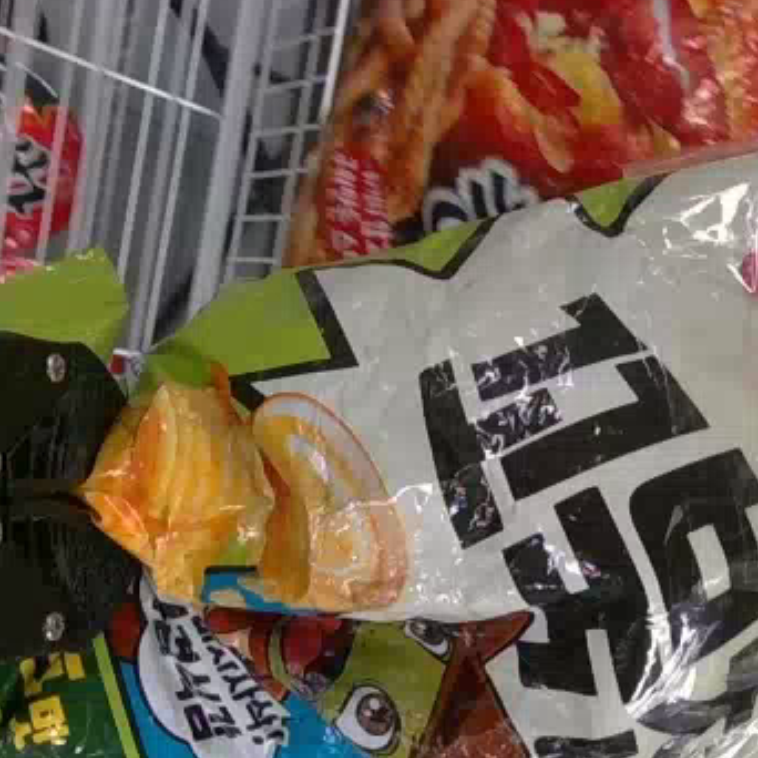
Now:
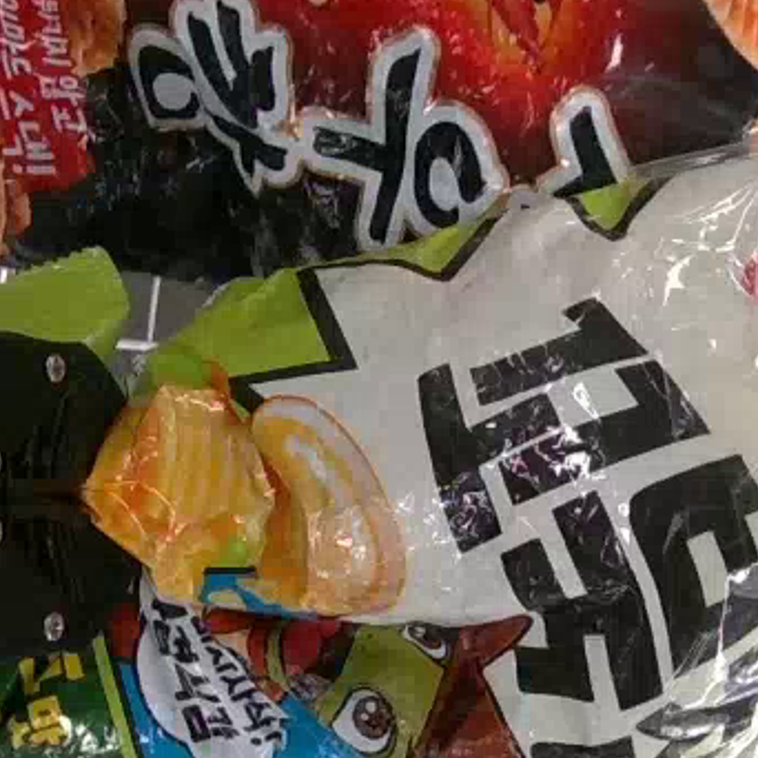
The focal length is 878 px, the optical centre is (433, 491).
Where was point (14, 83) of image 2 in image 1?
[342, 229]
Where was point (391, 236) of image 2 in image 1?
hidden
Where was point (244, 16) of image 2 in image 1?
[509, 182]
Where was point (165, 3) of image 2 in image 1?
[452, 174]
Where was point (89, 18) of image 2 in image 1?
[397, 185]
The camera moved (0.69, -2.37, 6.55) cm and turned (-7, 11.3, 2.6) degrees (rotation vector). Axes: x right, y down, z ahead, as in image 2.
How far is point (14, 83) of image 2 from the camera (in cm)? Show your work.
In image 1: (342, 229)
Lens distortion: small
Corrected for the turn = (342, 229) rotated by (7, -11.3, -2.6) degrees = (136, 101)
Disparity in x = 136 - 14 = 122 px
Pixels from centre = 136 - 433 = -297 px
Depth = (focal length * move right - pixels from centre * move ahead) / disparity = (878 * 0.69 - (-297) * 6.55) / 122 = (605.82 - (-1945.35)) / 122 = 2551.17 / 122 = 20.9 cm
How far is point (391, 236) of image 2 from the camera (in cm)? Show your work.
In image 1: hidden, so can't triangulate
Depth: about 19.9 cm
